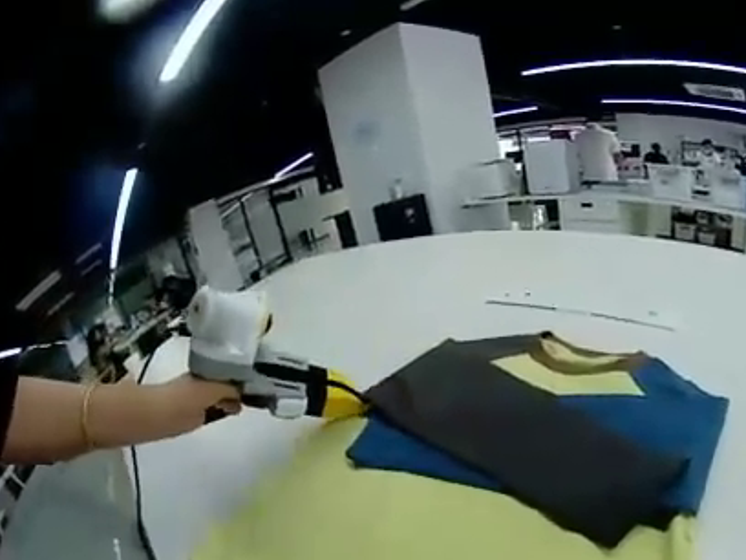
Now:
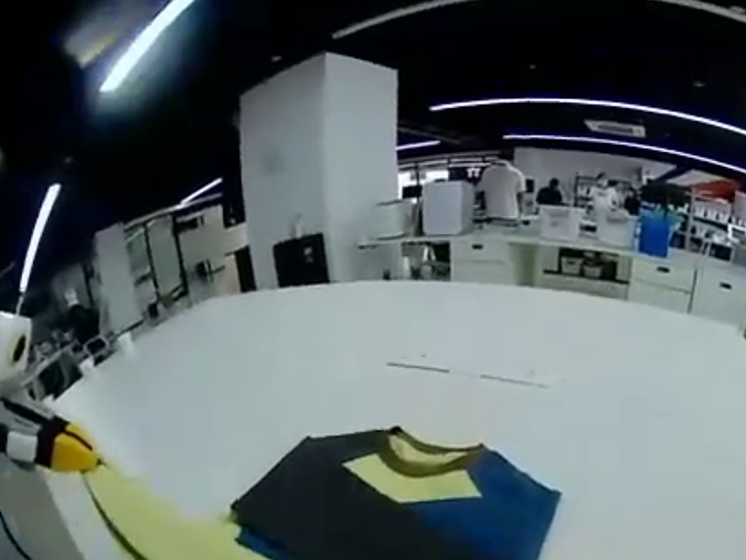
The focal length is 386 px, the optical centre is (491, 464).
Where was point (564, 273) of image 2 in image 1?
[677, 238]
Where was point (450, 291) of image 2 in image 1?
[565, 238]
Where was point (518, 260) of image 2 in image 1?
[629, 222]
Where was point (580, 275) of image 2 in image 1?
[694, 241]
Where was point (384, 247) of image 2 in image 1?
[490, 207]
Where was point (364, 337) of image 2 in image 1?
[465, 279]
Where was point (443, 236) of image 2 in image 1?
[550, 195]
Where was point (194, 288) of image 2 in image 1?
[298, 255]
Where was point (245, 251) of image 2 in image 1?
[345, 215]
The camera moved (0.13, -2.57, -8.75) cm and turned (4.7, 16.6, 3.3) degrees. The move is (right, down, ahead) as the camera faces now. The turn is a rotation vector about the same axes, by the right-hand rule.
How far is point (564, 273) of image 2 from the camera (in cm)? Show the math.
In image 1: (677, 238)
Lens distortion: too large to triangulate
Estimated depth ≈ 436.3 cm
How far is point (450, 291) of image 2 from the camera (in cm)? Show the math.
In image 1: (565, 238)
Lens distortion: too large to triangulate
Estimated depth ≈ 103.8 cm
